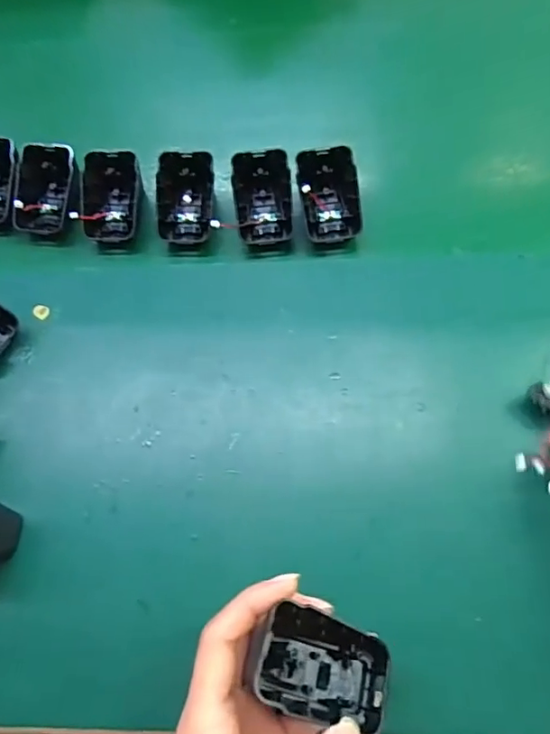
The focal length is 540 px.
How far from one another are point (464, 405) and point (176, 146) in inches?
29.45

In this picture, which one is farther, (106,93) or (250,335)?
(106,93)

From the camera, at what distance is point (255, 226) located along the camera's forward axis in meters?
0.414

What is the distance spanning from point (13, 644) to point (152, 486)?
0.119m

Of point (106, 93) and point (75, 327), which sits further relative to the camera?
point (106, 93)

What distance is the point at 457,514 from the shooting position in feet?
1.071

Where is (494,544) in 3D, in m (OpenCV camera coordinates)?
(0.131, 0.106, 0.321)

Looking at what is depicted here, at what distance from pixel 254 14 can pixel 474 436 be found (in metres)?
0.727

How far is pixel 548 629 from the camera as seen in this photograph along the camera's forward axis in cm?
30.6

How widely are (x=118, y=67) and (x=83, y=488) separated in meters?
0.708

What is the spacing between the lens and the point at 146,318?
39.2 cm

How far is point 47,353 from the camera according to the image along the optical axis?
1.254 ft

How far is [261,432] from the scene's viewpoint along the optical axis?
34.7 centimetres

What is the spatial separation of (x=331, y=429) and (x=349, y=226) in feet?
0.529

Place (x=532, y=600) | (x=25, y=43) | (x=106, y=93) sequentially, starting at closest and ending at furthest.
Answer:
(x=532, y=600) < (x=25, y=43) < (x=106, y=93)

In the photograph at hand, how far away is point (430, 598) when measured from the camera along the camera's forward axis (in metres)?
0.313

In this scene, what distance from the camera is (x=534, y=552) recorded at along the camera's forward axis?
318 millimetres

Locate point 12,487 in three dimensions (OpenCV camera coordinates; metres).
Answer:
(-0.167, 0.077, 0.342)

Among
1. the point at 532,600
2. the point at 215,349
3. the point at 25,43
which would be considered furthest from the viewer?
the point at 25,43

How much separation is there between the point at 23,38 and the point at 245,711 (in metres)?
0.844

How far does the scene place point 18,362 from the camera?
37.9 centimetres

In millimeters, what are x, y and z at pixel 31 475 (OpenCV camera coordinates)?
(-157, 70, 346)

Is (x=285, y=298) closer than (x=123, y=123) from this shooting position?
Yes
